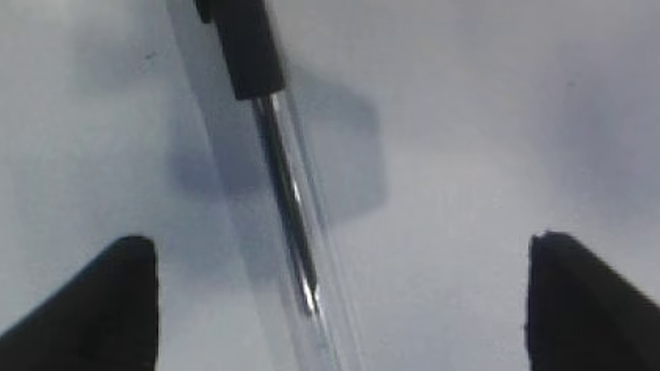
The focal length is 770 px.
<question>Give the fingertip-relative position of the pen @ (251, 96), gripper frame. In inches, please.</question>
<answer>left by 0.7, up by 0.7 and forward by 1.4</answer>
